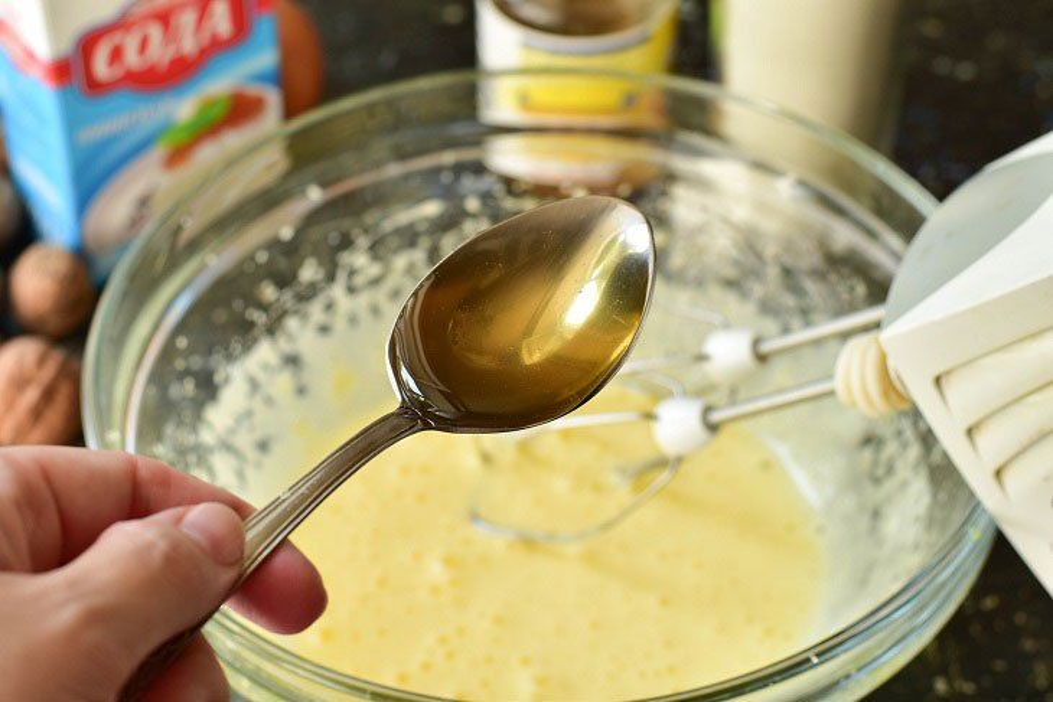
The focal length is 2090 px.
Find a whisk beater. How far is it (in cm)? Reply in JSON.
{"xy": [703, 420], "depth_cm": 59.0}
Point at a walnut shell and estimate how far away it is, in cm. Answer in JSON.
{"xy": [51, 290], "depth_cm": 68.8}
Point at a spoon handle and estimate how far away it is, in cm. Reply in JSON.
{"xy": [320, 485], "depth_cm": 45.7}
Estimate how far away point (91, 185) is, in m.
0.702
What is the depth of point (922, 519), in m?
0.600
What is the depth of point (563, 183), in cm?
70.5
